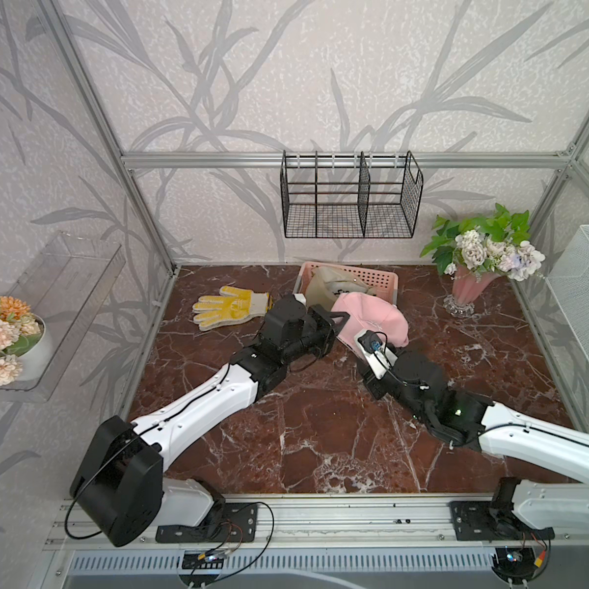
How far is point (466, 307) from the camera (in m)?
1.086
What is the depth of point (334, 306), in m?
0.809
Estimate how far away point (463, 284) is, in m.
0.998
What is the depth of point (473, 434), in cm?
53.3
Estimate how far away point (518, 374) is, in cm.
97.4
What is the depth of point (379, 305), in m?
0.891
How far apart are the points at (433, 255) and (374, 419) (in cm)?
44.3
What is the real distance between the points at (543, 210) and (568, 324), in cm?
41.4
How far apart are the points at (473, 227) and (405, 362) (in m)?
0.472
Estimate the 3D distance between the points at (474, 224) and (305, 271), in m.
0.498
